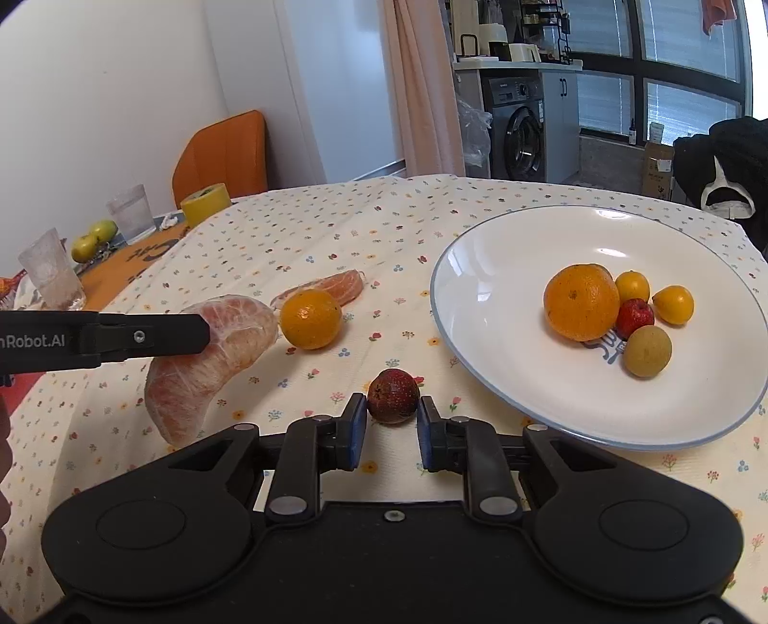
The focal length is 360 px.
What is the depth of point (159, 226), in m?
0.581
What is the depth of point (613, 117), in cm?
191.4
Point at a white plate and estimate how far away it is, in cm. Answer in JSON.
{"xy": [480, 287], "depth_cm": 21.2}
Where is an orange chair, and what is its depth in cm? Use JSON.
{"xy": [225, 153], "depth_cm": 98.4}
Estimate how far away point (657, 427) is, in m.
0.122
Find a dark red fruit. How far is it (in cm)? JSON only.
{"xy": [394, 395], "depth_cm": 14.7}
